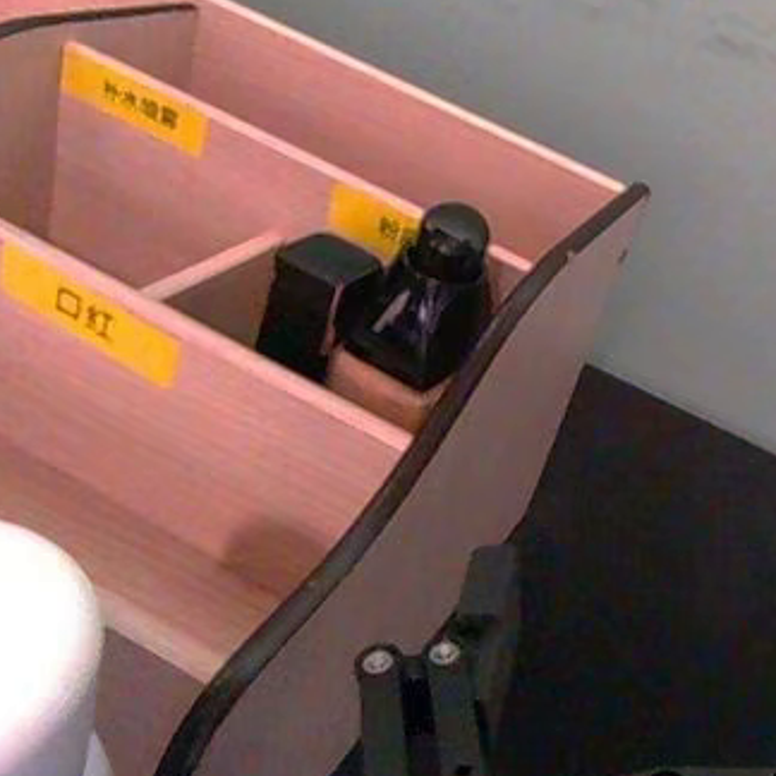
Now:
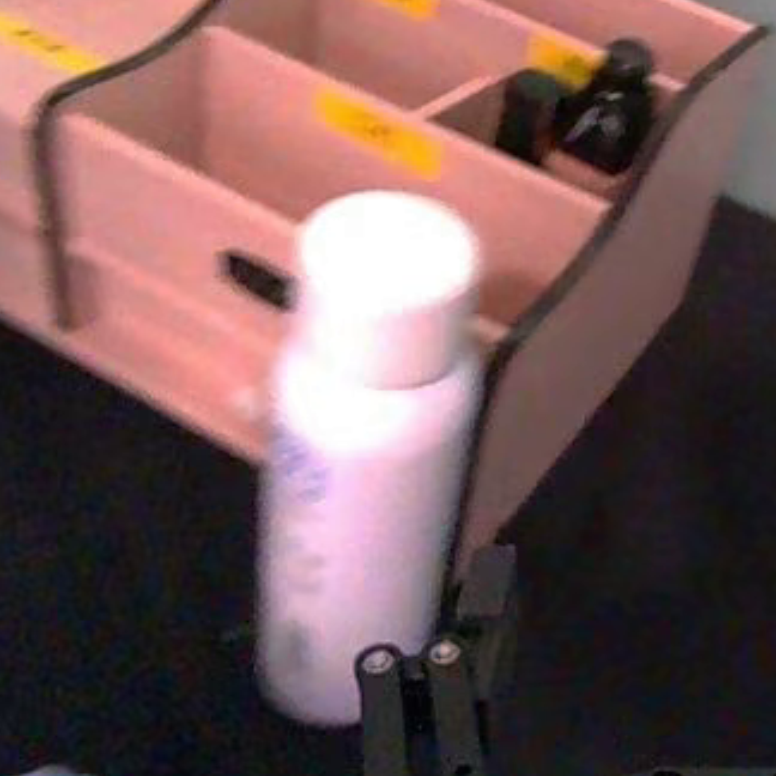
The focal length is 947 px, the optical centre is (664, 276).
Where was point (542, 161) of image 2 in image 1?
[323, 370]
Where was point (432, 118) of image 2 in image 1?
[173, 300]
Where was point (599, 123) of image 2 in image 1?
[413, 311]
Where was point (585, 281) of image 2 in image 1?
[365, 564]
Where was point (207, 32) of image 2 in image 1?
out of view
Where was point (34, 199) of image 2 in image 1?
out of view
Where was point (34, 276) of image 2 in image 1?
out of view
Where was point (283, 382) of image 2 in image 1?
out of view
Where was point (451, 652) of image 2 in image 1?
on the gripper
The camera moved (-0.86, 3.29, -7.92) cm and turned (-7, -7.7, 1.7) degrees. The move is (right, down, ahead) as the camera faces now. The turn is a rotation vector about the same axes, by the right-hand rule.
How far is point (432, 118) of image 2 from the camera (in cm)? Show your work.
Match in image 1: (173, 300)
Lens distortion: small
With the camera's turn undone = (173, 300) rotated by (7, 7.7, -1.7) degrees = (323, 198)
Shift in x = 323 - 432 = -109 px
Pixels from centre = 323 - 664 = -341 px
Depth = (focal length × move right - pixels from centre × move ahead) / shift = (947 × (-0.86) - (-341) × (-7.92)) / (-109) = (-814.42 - 2700.72) / (-109) = -3515.14 / (-109) = 32.2 cm
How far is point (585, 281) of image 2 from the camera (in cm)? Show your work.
Match in image 1: (365, 564)
Lens distortion: small
With the camera's turn undone = (365, 564) rotated by (7, 7.7, -1.7) degrees = (513, 441)
Shift in y = 441 - 281 = 160 px
Pixels from centre = 441 - 276 = 165 px
Depth = (focal length × move down - pixels from centre × move ahead) / shift = (947 × 3.29 - 165 × (-7.92)) / 160 = (3115.63 - (-1306.8)) / 160 = 4422.43 / 160 = 27.6 cm
